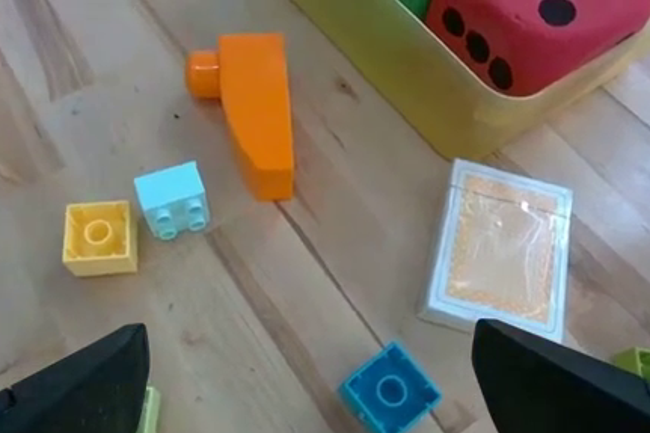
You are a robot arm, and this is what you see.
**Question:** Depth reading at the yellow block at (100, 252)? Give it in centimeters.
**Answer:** 24.1 cm

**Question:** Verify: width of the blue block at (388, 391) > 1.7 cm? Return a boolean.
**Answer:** true

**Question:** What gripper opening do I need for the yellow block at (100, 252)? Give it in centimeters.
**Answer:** 3.5 cm

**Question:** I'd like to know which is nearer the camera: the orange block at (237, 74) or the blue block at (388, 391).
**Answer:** the blue block

